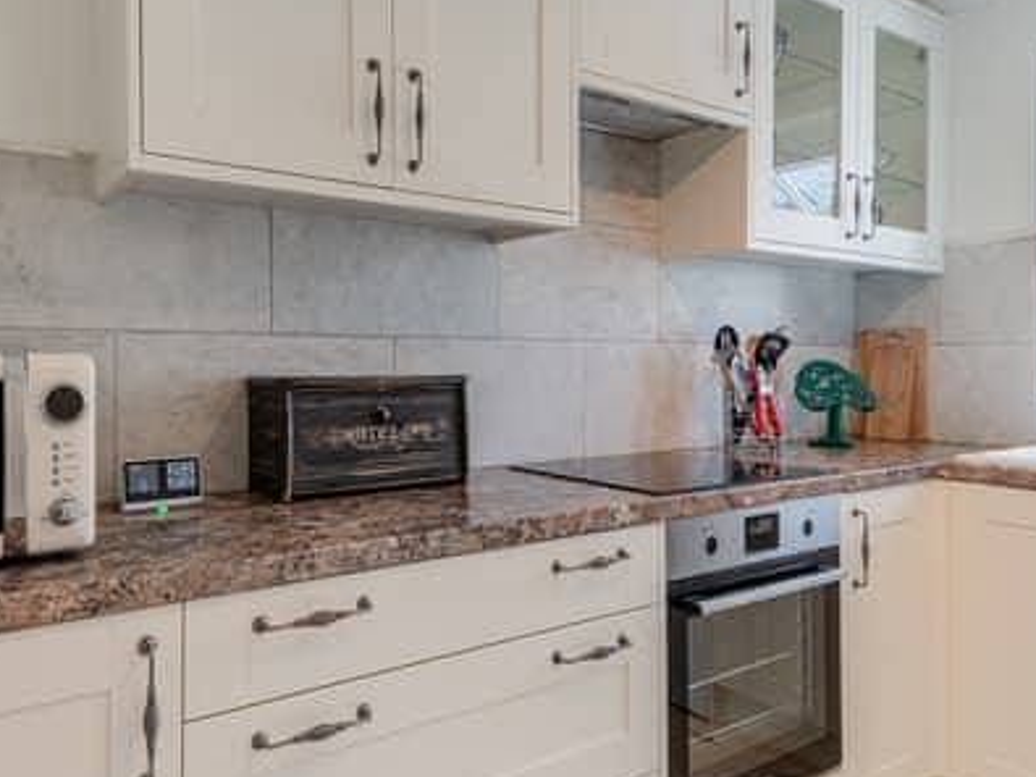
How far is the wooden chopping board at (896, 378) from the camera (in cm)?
263.7
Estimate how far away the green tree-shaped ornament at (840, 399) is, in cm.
234.4
